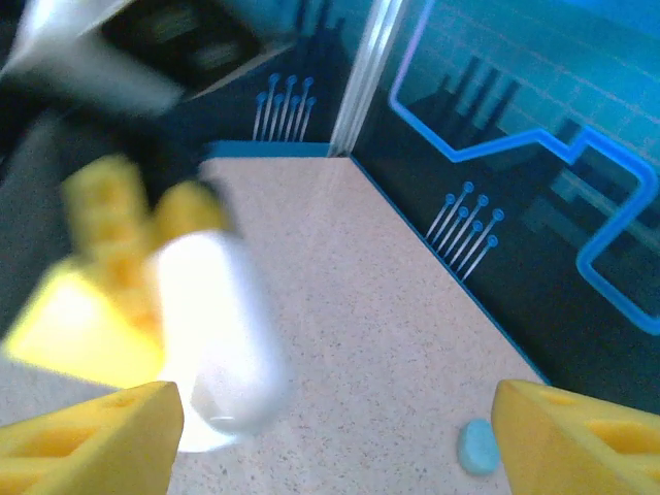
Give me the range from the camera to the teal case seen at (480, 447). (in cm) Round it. 44 cm or so.
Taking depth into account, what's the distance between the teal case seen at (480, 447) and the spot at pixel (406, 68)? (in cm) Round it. 65 cm or so.
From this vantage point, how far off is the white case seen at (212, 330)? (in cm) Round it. 11 cm, roughly.
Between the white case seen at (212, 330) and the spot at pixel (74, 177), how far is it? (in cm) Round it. They're about 6 cm apart.
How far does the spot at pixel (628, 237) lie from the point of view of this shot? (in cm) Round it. The depth is 49 cm.
